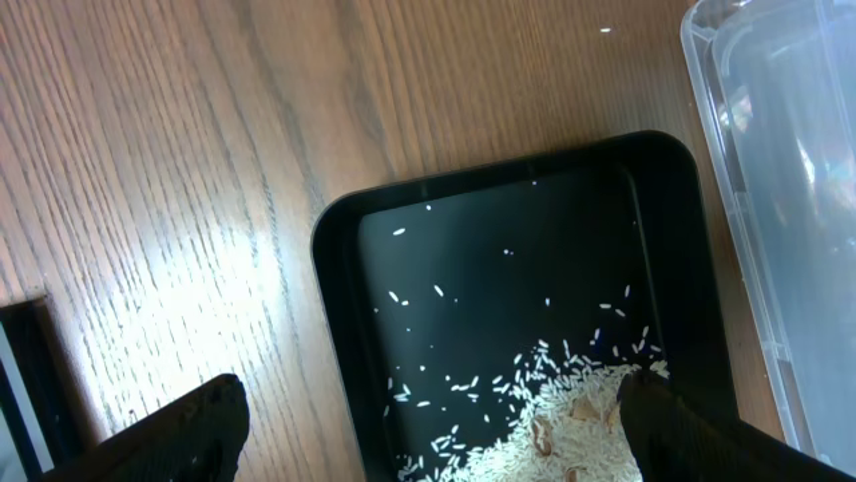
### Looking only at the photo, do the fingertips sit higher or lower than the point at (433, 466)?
Higher.

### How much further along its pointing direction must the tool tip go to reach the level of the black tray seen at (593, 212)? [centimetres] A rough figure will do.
15 cm.

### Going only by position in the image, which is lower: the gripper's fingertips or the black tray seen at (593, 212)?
The gripper's fingertips.

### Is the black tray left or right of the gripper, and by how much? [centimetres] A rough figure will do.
Right 9 cm.

